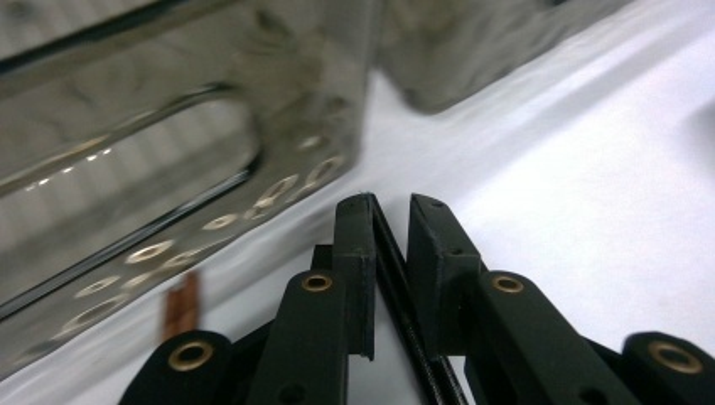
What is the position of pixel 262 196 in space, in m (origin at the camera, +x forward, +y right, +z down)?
(0.100, -0.026, -0.002)

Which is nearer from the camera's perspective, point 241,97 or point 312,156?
point 241,97

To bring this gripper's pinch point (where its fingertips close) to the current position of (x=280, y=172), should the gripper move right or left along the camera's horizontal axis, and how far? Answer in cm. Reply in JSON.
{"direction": "left", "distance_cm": 2.9}

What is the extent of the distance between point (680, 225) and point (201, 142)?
0.16 m

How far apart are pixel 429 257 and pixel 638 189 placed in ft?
0.32

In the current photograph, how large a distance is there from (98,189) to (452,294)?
113 millimetres

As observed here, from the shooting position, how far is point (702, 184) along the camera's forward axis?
0.419 ft

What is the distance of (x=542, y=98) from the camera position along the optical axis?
13.9 cm

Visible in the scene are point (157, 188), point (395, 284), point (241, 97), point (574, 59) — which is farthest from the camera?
point (574, 59)

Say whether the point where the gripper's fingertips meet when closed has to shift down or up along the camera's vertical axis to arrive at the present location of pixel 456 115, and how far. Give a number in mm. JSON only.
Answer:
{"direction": "up", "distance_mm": 39}

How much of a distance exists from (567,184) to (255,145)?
105mm

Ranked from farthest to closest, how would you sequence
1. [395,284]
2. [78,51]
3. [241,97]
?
1. [395,284]
2. [241,97]
3. [78,51]

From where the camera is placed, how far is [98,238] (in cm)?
11.1

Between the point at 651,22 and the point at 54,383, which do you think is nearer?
the point at 54,383

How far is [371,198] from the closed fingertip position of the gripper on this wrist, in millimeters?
10

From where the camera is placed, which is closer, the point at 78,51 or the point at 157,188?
the point at 78,51

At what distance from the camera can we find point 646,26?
156 millimetres

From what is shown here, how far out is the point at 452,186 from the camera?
124 millimetres

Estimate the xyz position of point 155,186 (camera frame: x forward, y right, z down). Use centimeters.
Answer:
(11.8, -6.5, -0.5)

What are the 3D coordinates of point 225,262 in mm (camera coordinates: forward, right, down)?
(112, -40, 18)

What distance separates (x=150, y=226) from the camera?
81 mm

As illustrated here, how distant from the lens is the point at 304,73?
0.07m

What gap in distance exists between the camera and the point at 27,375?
0.10 meters

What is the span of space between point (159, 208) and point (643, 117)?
17.6 cm

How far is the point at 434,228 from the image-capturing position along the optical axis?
3.20 inches

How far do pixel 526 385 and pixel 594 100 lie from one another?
129mm

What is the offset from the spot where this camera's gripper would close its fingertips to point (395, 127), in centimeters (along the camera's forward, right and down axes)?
(1.8, 0.4, -3.4)
